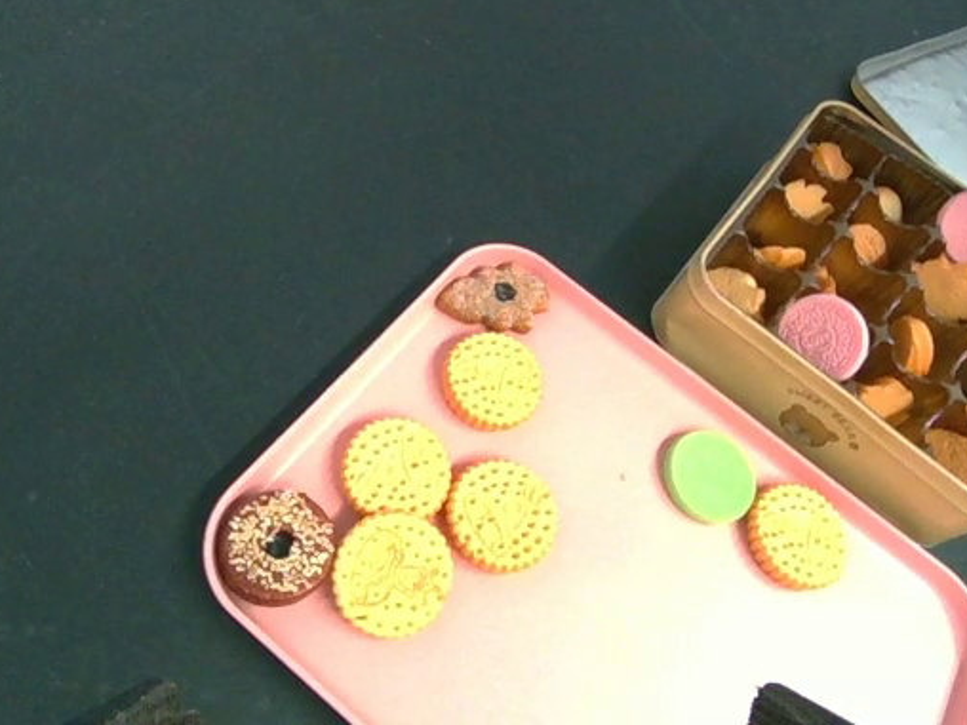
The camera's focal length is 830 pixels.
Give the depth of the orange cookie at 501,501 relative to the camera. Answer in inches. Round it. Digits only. 14
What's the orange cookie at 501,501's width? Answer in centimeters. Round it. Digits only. 5
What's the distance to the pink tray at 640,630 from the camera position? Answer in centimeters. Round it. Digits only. 35
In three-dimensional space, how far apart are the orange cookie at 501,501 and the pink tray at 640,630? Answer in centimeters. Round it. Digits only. 8
